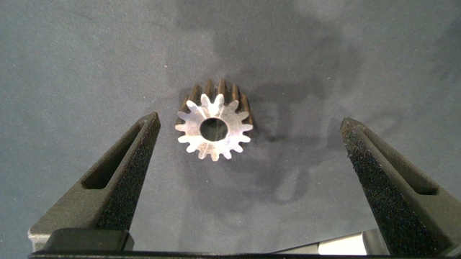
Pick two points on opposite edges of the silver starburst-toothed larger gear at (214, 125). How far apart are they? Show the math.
Actual size ≈ 4.4 cm
Edges: (208, 154), (224, 80)
Size in the image = √((224 − 208)² + (154 − 80)²) = 76 px
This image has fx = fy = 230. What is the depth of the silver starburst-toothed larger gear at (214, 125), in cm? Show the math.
Depth = focal length × actual size ÷ size in the image = 230 × 4.4 ÷ 76 = 13.3 cm
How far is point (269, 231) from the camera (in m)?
0.21
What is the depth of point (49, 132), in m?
0.16
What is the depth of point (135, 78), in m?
0.14
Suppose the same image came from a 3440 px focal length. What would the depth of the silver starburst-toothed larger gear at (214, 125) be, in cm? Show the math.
Depth = focal length × actual size ÷ size in the image = 3440 × 4.4 ÷ 76 = 199.2 cm
